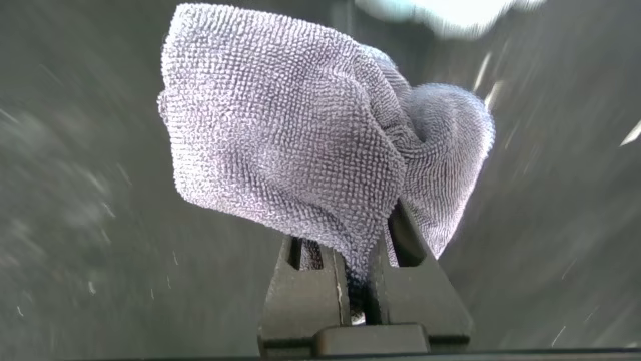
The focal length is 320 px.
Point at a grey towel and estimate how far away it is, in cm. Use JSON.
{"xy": [299, 130], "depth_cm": 7.9}
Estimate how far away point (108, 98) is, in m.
0.164
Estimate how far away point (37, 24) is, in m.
0.153
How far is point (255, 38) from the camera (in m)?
0.076
